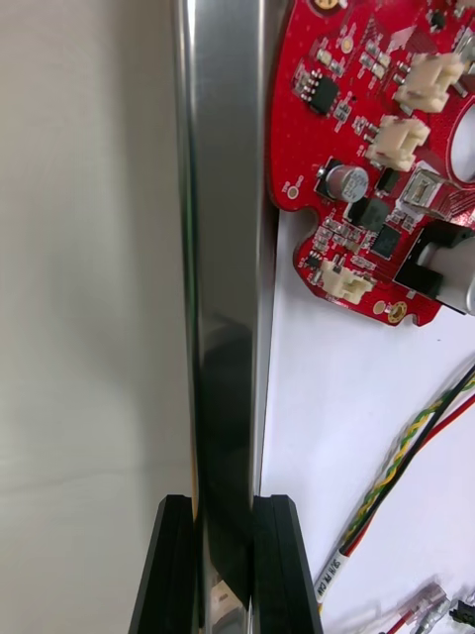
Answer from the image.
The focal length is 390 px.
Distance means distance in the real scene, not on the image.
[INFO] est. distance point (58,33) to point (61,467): 0.12 m
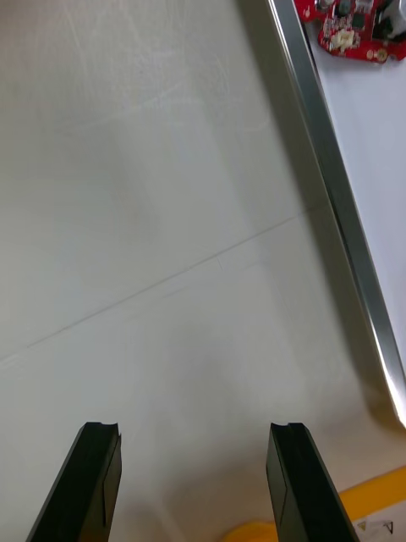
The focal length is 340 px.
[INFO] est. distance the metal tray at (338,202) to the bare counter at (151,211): 0.10 m
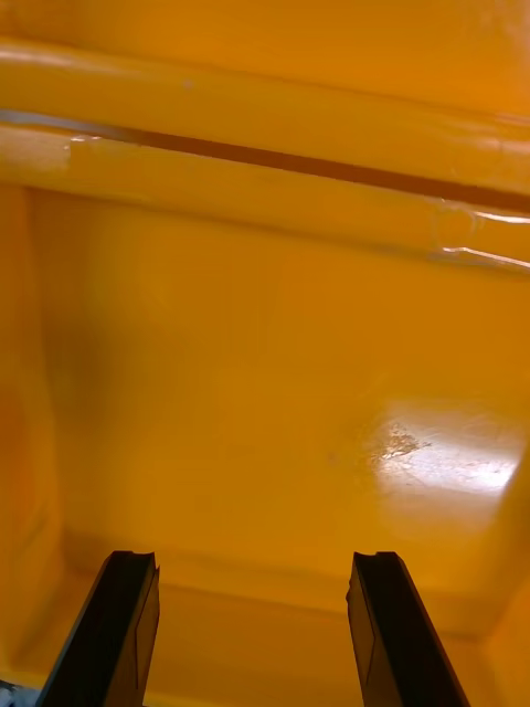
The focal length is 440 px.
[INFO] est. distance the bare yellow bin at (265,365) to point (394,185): 0.12 m
